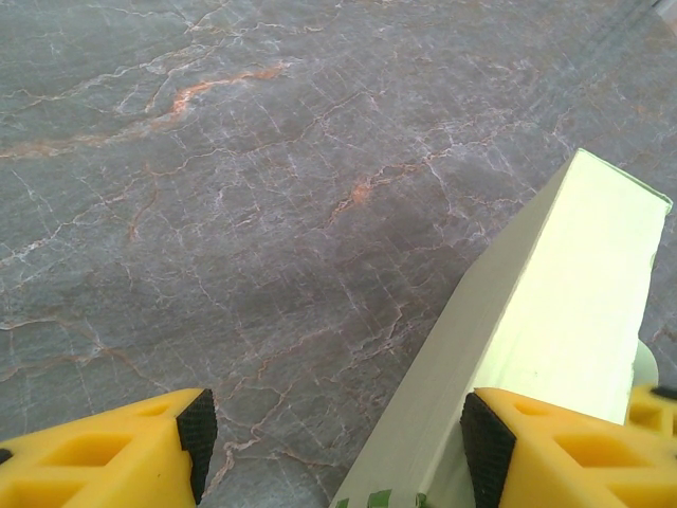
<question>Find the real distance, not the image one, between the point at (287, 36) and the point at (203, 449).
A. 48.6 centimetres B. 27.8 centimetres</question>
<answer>B</answer>
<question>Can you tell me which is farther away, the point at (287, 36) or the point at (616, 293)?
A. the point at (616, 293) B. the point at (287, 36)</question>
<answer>B</answer>
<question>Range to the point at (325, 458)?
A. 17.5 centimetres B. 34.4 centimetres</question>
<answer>A</answer>
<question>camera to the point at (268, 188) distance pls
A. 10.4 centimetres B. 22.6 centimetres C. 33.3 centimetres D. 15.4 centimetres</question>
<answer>B</answer>
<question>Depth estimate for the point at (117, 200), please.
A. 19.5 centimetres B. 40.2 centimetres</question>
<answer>A</answer>
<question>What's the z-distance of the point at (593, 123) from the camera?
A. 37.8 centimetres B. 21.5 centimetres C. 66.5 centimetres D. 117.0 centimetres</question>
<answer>A</answer>
